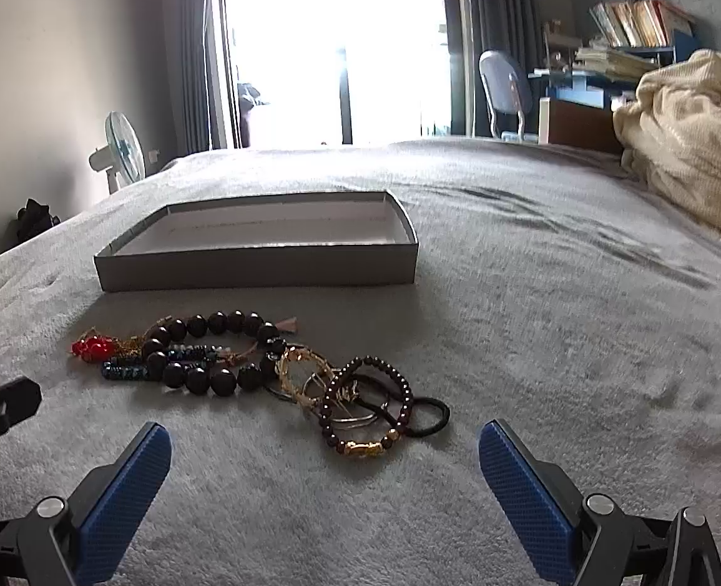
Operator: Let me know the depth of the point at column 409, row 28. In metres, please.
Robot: 2.262
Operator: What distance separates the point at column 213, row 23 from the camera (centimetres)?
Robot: 205.1
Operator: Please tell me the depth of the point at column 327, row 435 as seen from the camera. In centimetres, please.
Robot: 17.4
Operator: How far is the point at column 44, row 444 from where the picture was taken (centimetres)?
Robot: 13.0
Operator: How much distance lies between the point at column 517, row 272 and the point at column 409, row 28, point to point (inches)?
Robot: 106.1
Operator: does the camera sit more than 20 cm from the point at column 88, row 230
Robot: Yep.
